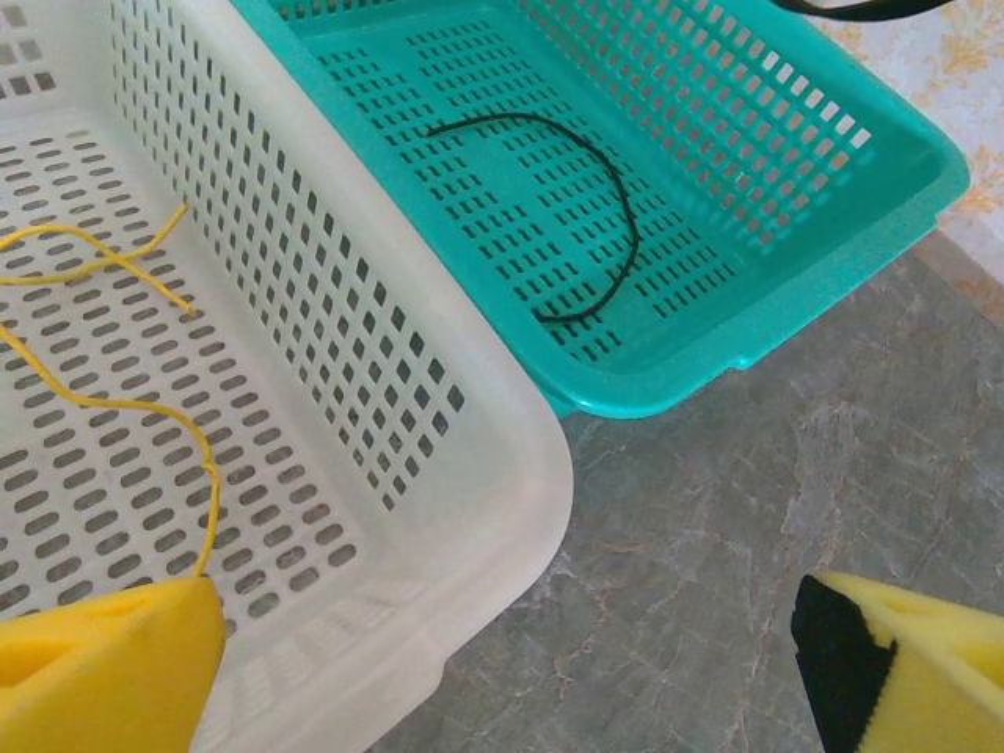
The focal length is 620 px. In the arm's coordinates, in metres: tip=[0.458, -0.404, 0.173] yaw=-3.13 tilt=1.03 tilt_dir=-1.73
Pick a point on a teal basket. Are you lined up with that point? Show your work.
Teal basket: pixel (782, 176)
Going straight down, the gripper lands at: (446, 651)
Offset right in the image ≈ 0.187 m
Offset up in the image ≈ 0.253 m
Image right, in the arm's axes = (cos(yaw), sin(yaw)) = (cos(-3.13), sin(-3.13)) = (-1.000, -0.012)
Image up, in the arm's axes = (-sin(yaw), cos(yaw)) = (0.012, -1.000)
Move = offset right · image right + offset up · image up = 0.187 · (-1.000, -0.012) + 0.253 · (0.012, -1.000) = (-0.184, -0.255) m
Target = tip + move = (0.458, -0.404) + (-0.184, -0.255) = (0.274, -0.659) m
Distance to move = √((-0.184)² + (-0.255)²) = 0.314 m
Lined up (within 0.02 m)? 0.314 ≥ 0.02, so no
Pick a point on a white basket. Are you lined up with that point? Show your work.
White basket: pixel (392, 454)
Going straight down, the gripper lands at: (446, 651)
Offset right in the image ≈ -0.010 m
Offset up in the image ≈ 0.072 m
Image right, in the arm's axes = (cos(yaw), sin(yaw)) = (cos(-3.13), sin(-3.13)) = (-1.000, -0.012)
Image up, in the arm's axes = (-sin(yaw), cos(yaw)) = (0.012, -1.000)
Move = offset right · image right + offset up · image up = -0.010 · (-1.000, -0.012) + 0.072 · (0.012, -1.000) = (0.011, -0.072) m
Target = tip + move = (0.458, -0.404) + (0.011, -0.072) = (0.469, -0.476) m
Distance to move = √(0.011² + (-0.072)²) = 0.073 m
Lined up (within 0.02 m)? 0.073 ≥ 0.02, so no
